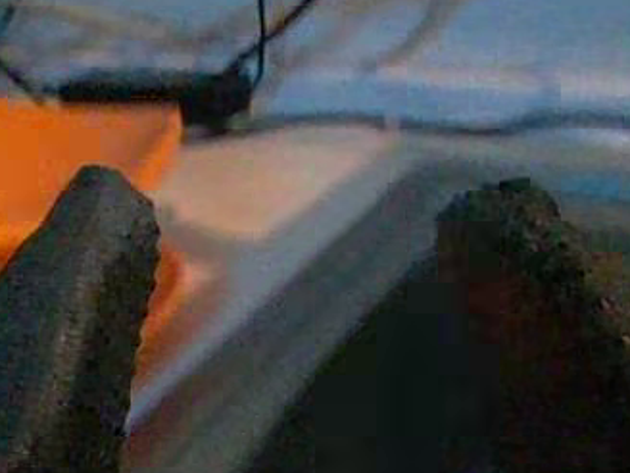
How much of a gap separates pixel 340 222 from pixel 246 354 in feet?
0.423

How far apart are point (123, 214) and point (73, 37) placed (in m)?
0.574

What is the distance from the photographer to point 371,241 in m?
0.368

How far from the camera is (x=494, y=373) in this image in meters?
0.094

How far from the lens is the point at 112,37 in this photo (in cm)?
59.3

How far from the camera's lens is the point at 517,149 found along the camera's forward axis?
1.545 ft

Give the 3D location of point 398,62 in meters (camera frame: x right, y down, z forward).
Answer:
(0.056, -0.119, 0.514)

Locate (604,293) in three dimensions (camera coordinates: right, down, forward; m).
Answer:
(0.027, 0.005, 0.076)

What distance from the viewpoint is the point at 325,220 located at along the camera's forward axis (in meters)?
0.393

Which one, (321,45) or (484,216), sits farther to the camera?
(321,45)

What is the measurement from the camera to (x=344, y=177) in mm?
442

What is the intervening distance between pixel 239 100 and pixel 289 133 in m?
0.049

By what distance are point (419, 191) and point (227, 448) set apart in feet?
0.731

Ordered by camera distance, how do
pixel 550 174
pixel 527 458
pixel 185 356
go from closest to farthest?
pixel 527 458, pixel 185 356, pixel 550 174

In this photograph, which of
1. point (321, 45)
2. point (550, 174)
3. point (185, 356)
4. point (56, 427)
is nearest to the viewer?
point (56, 427)

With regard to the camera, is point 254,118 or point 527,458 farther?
point 254,118

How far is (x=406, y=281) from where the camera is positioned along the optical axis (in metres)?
0.347

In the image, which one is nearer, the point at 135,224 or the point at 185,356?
the point at 135,224

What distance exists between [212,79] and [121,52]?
108 millimetres

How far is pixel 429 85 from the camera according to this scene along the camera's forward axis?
1.657 feet

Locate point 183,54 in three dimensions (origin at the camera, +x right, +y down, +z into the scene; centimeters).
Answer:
(-10.2, -13.9, 56.7)

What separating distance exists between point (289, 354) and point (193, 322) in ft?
0.150

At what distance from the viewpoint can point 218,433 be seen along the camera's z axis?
235mm
